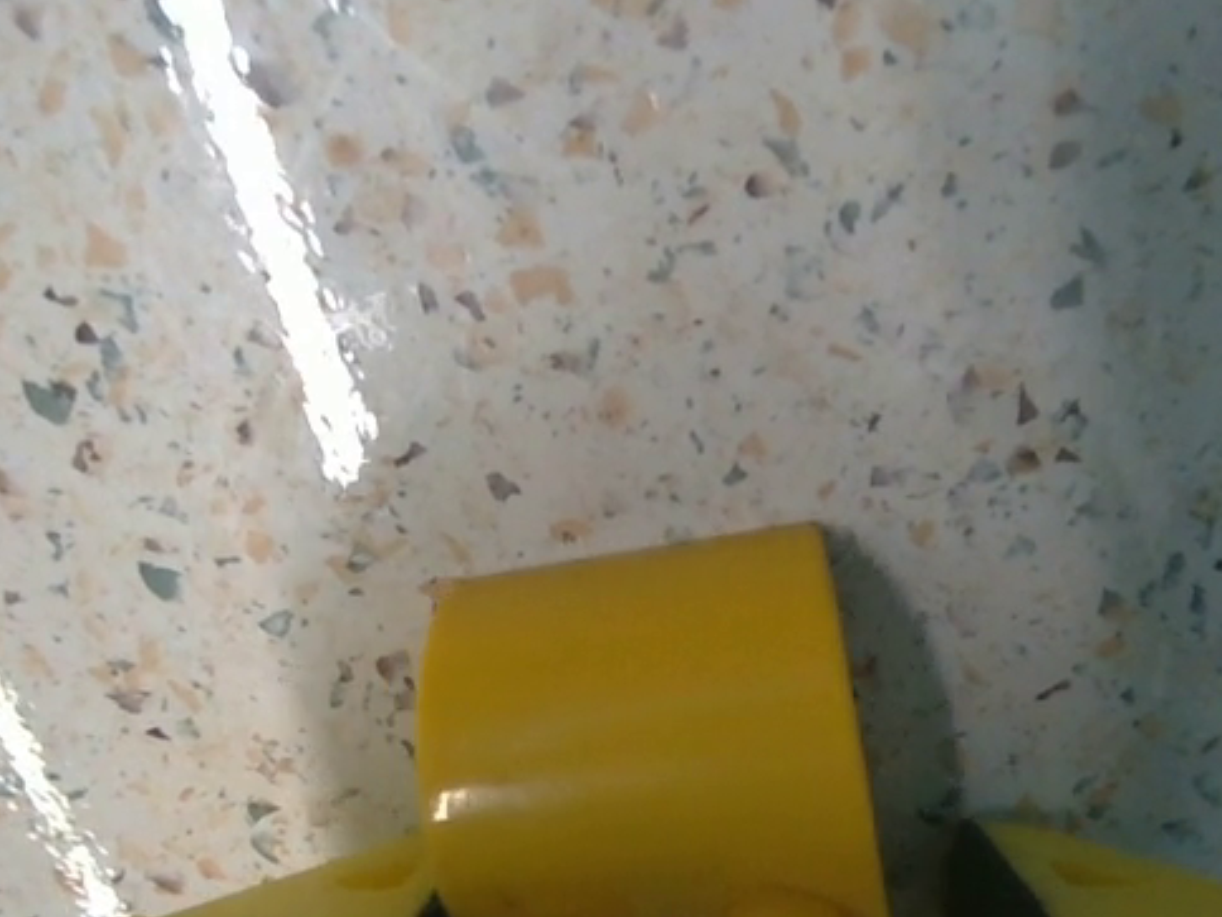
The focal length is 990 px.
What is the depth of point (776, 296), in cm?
7.3
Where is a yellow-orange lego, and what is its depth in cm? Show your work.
Pixel: (642, 761)
Endpoints: (435, 881), (868, 809)
Size in the image = √((868 - 435)² + (881 - 809)²) = 439 px
Physical size ≈ 3.2 cm
Distance from the camera = focal length · physical size / size in the image = 990 · 3.2 / 439 = 7.2 cm
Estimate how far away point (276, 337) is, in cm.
7.5
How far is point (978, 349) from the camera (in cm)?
7.4
